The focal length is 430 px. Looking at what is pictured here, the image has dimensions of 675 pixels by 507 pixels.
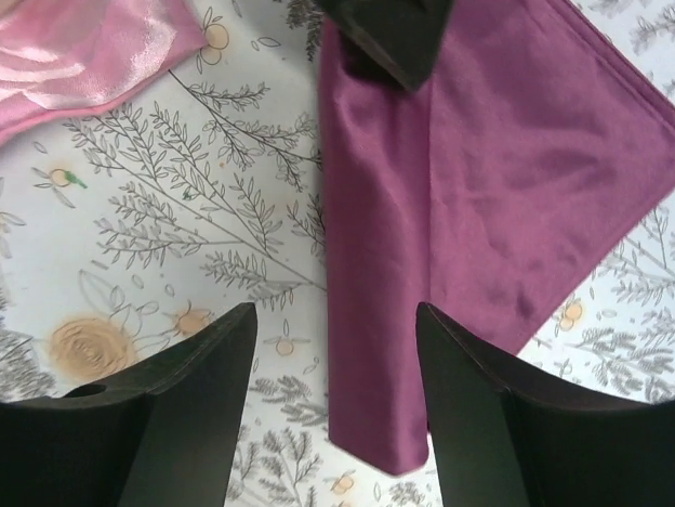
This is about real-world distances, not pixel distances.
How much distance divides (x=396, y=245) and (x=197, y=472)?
117mm

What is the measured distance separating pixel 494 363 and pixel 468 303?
142mm

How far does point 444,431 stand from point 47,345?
0.20 m

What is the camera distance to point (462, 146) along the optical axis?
202mm

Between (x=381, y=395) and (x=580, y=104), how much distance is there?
16.7 cm

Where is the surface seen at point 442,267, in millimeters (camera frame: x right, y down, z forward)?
(54, 7, 219)

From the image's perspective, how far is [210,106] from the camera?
0.19m

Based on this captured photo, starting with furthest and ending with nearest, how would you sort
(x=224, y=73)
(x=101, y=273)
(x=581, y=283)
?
(x=581, y=283) > (x=101, y=273) > (x=224, y=73)

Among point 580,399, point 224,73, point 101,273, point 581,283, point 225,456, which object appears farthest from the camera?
point 581,283

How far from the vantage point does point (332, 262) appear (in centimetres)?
19.8

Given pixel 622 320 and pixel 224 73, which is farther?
pixel 622 320

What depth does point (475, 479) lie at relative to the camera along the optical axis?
0.08m

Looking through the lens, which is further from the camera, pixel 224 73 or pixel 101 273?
pixel 101 273

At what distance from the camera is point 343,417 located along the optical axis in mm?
215

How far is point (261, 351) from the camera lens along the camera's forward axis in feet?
0.73

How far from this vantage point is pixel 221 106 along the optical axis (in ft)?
0.62

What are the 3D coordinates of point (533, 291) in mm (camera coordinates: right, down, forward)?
(106, 21, 229)

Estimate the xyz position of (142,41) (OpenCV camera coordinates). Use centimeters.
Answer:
(-7.5, -8.2, 16.4)

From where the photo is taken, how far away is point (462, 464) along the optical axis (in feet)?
0.31

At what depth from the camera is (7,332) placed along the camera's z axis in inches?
8.19

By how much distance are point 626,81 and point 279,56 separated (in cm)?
16.4

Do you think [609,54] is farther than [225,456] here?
Yes
